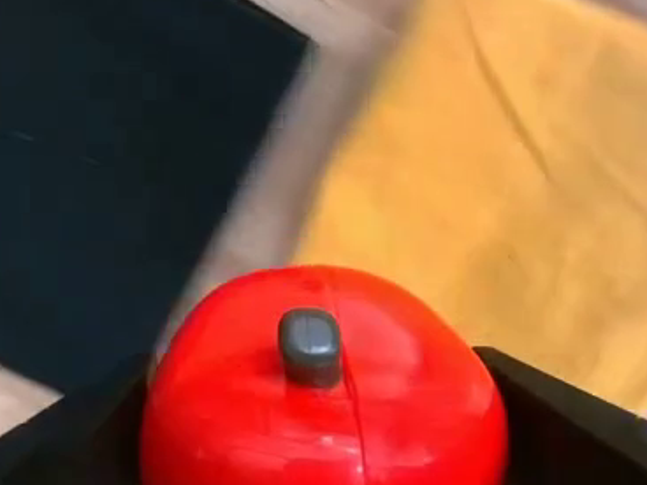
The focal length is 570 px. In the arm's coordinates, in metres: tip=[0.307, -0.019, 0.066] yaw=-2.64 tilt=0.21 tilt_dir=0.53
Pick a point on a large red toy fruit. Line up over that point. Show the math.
Large red toy fruit: pixel (324, 424)
Going straight down, the gripper lands at: (320, 374)
Error right in the picture ≈ 0.004 m
Error up in the picture ≈ 0.011 m (as if seen from straight overhead; perspective puts the point's pixel below the landing spot)
Picture right, in the arm's axes = (cos(yaw), sin(yaw)) = (cos(-2.64), sin(-2.64)) = (-0.877, -0.481)
Picture up, in the arm's axes = (-sin(yaw), cos(yaw)) = (0.481, -0.877)
Move = error right × picture right + error up × picture up = 0.004 × (-0.877, -0.481) + 0.011 × (0.481, -0.877) = (0.002, -0.012) m
Goal = tip + move = (0.307, -0.019) + (0.002, -0.012) = (0.309, -0.031) m
Distance to move = √(0.002² + (-0.012)²) = 0.012 m
Lined up already (within 0.02 m)? 0.012 < 0.02, so yes
